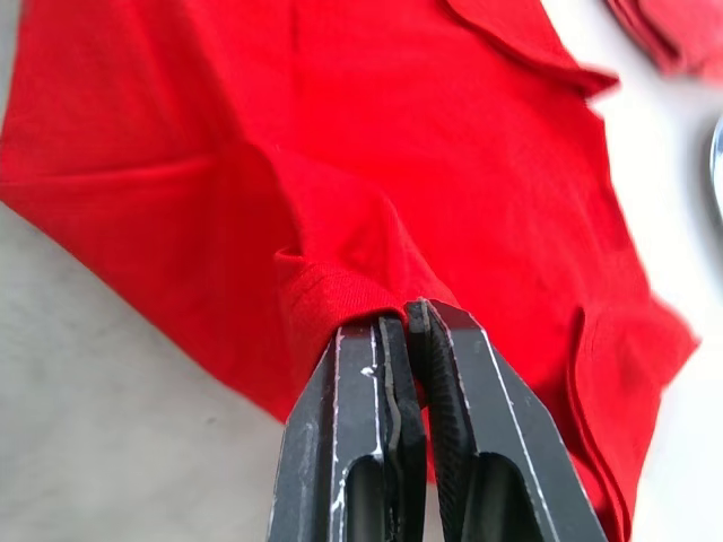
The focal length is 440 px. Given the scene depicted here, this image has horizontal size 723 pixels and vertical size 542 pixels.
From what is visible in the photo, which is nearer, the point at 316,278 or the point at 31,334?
the point at 316,278

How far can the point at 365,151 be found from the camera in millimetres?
186

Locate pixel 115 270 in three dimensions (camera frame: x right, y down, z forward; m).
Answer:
(-0.075, 0.000, 0.135)

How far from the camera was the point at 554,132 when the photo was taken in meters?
0.240

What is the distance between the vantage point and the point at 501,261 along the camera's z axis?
0.637 feet

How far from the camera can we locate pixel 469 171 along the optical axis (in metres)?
0.205

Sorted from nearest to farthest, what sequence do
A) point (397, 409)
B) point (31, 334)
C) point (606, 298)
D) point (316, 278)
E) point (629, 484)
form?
point (397, 409), point (316, 278), point (31, 334), point (629, 484), point (606, 298)

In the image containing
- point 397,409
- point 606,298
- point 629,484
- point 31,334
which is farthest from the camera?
point 606,298

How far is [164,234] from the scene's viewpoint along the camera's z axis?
5.58 inches

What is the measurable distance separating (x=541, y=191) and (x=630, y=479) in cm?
13.2

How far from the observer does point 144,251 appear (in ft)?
0.455

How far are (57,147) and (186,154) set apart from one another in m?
0.039

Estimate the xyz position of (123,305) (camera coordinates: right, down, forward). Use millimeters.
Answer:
(-73, 11, 135)

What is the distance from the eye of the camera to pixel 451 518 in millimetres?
64

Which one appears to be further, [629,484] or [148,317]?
[629,484]

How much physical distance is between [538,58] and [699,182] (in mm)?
151

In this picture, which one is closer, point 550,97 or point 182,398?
point 182,398

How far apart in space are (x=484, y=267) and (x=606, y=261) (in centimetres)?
7.8

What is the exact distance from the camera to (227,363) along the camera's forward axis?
0.451 ft

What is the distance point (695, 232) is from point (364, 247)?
0.827ft

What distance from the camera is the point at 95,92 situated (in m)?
0.145

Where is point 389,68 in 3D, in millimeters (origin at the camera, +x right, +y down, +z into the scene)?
(13, -94, 206)

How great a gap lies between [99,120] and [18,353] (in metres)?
0.077
